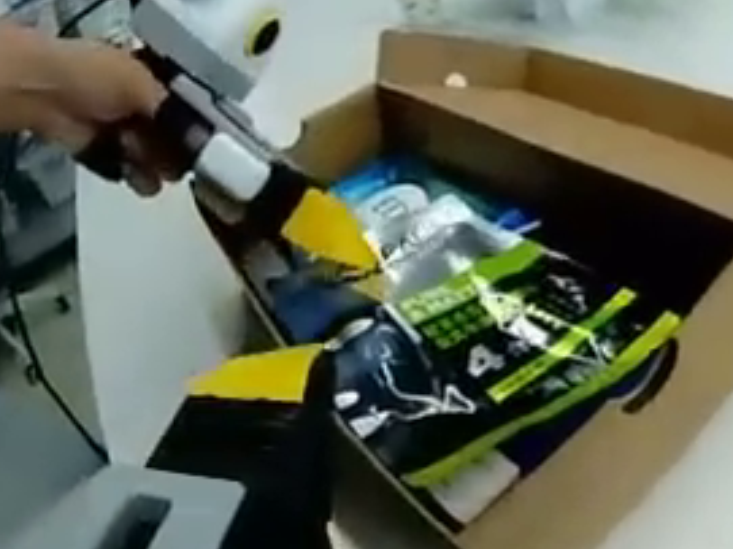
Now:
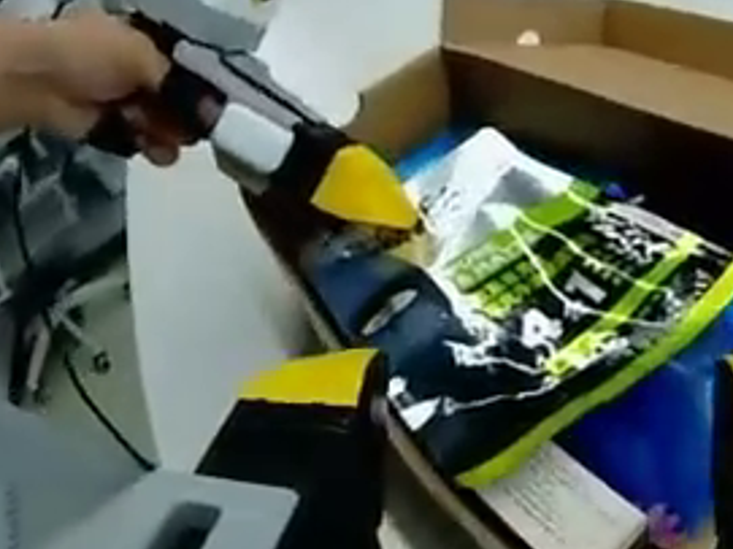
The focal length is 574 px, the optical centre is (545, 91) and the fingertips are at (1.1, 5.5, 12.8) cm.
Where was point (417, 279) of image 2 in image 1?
[373, 311]
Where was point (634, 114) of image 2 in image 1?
[542, 154]
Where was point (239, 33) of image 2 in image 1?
[232, 82]
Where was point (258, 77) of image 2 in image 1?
[241, 121]
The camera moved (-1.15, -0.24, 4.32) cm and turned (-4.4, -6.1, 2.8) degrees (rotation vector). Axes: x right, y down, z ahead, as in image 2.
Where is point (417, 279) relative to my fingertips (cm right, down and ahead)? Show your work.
Same point in image 1: (373, 311)
Lens distortion: too large to triangulate
Depth: about 20.8 cm
Right of the camera: about -4.9 cm
Down from the camera: about 7.2 cm
From the fingertips = (right, down, depth) - fingertips = (-4.9, 7.2, 20.8) - (1.1, 5.5, 12.8) = (-6.0, 1.7, 8.0) cm
If I closed now, would that point be between the fingertips? no
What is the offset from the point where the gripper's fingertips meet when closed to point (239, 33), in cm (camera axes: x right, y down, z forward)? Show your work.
Same point in image 1: (232, 82)
Lens distortion: too large to triangulate
Depth: about 24.8 cm
Right of the camera: about -14.8 cm
Down from the camera: about -2.8 cm
From the fingertips = (right, down, depth) - fingertips = (-14.8, -2.8, 24.8) - (1.1, 5.5, 12.8) = (-15.9, -8.3, 12.0) cm
If I closed now, would that point be between the fingertips? no
